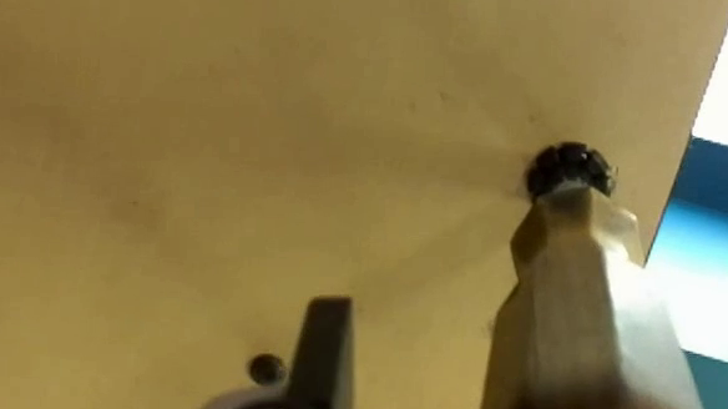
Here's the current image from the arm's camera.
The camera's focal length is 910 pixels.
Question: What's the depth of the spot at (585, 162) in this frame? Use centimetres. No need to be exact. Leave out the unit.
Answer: 31

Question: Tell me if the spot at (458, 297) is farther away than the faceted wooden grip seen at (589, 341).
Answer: Yep

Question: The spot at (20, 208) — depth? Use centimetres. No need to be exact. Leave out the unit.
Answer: 36

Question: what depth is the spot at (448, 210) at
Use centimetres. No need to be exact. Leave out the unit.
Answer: 32

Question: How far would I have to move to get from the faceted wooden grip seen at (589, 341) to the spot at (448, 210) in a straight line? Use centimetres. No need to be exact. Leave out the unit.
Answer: 18

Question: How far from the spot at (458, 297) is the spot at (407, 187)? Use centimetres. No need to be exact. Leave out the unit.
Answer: 4

